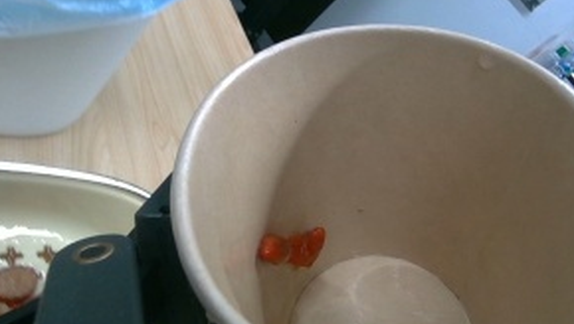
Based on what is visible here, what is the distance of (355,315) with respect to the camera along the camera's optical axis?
0.129 metres

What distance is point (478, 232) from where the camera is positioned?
4.35 inches

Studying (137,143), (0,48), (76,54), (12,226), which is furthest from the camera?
(137,143)

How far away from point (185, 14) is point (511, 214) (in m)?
0.537

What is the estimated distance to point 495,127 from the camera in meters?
0.091

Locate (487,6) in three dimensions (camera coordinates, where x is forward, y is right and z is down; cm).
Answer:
(134.2, 67.3, -52.1)

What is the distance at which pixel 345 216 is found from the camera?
137 mm

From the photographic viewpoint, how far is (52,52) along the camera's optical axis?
0.886ft

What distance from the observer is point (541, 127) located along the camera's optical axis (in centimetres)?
8.2

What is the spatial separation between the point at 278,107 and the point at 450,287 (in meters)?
0.083

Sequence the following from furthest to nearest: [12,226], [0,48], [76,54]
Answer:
[76,54] → [0,48] → [12,226]

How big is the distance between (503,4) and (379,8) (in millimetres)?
482

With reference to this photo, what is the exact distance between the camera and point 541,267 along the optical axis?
0.082 metres

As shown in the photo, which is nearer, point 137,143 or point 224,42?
point 137,143

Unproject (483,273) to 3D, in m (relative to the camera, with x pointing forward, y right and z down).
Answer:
(0.110, 0.052, 0.030)

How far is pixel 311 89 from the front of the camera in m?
0.097

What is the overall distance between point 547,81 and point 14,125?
1.093 feet

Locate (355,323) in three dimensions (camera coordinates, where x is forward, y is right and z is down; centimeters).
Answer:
(12.7, 2.0, 4.7)

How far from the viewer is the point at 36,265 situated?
0.187 m

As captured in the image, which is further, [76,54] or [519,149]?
[76,54]

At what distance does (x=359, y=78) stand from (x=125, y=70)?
1.261ft

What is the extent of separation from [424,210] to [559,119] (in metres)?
0.057
